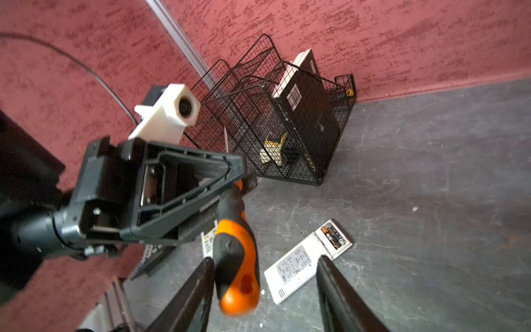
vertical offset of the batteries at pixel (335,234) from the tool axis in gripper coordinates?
Down by 16.2 centimeters.
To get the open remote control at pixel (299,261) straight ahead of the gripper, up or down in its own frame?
Down.
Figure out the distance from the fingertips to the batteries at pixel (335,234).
26.9 centimeters.
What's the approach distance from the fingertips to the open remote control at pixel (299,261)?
15.1 centimeters.
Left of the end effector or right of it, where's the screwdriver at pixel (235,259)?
Left.
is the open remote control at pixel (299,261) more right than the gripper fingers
Yes.
